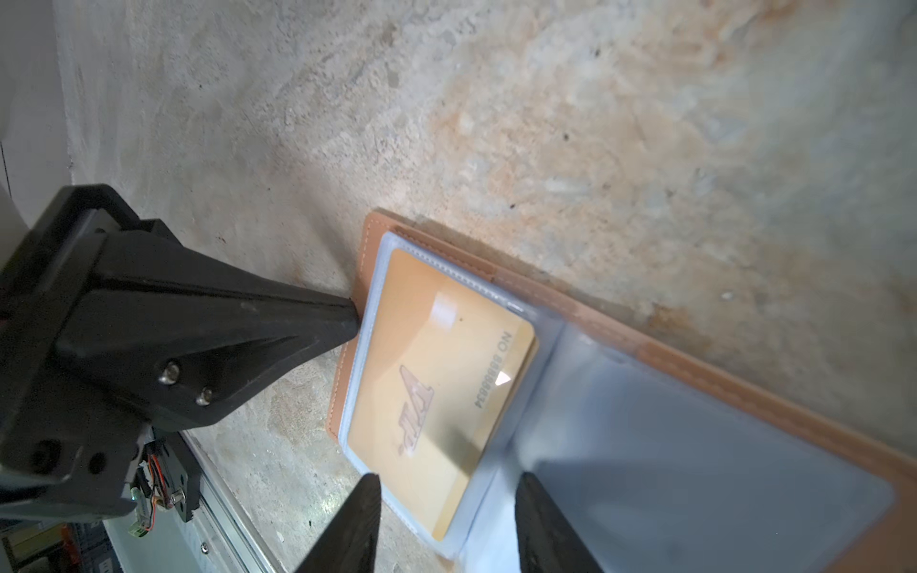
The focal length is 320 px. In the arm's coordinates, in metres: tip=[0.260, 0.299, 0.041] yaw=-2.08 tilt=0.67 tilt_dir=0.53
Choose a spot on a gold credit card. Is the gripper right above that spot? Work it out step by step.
Gold credit card: at (436, 387)
Spot straight below the gripper: (457, 472)
Offset right in the image ≈ -0.009 m
Offset up in the image ≈ 0.025 m
Image right, in the arm's axes = (cos(yaw), sin(yaw)) = (cos(-2.08), sin(-2.08)) = (-0.487, -0.873)
Image up, in the arm's axes = (-sin(yaw), cos(yaw)) = (0.873, -0.487)
Move = offset right × image right + offset up × image up = -0.009 × (-0.487, -0.873) + 0.025 × (0.873, -0.487) = (0.026, -0.004) m
Target = tip + move = (0.260, 0.299) + (0.026, -0.004) = (0.286, 0.295) m
Length of the move = √(0.026² + (-0.004)²) = 0.026 m
Lined up (within 0.02 m)? 0.026 ≥ 0.02, so no
